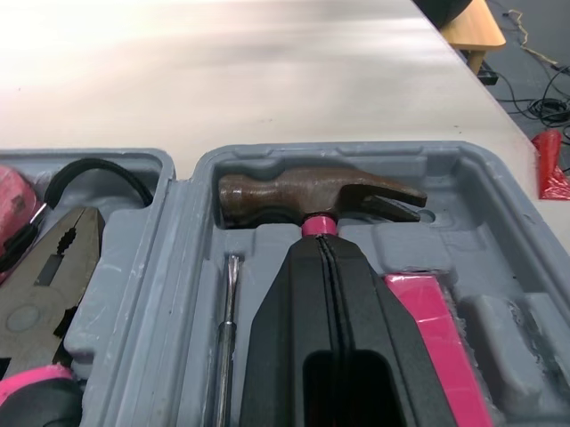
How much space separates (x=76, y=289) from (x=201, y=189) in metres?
0.05

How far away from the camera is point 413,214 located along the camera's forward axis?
13.1 centimetres

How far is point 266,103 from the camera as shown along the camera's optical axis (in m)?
0.21

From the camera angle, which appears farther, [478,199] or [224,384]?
[478,199]

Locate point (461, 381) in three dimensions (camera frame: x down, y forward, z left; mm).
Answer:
(41, 85, -42)

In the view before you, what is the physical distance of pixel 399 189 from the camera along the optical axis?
0.431 ft

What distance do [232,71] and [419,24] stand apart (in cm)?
16.5

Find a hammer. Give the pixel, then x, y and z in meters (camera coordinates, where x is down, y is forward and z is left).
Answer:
(313,195), at (-0.007, 0.130, -0.009)

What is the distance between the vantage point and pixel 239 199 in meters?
0.13

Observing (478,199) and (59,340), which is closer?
(59,340)

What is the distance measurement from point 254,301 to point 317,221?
36mm

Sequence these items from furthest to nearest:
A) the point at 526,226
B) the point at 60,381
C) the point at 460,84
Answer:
the point at 460,84, the point at 526,226, the point at 60,381

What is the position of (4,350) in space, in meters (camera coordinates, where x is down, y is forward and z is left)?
(0.036, 0.092, 0.075)

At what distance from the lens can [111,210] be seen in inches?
5.25

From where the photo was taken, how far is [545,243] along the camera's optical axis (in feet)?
0.36

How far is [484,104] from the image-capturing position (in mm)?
200

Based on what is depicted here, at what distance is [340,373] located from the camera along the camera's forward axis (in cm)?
6.0

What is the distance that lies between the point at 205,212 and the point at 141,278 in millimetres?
31
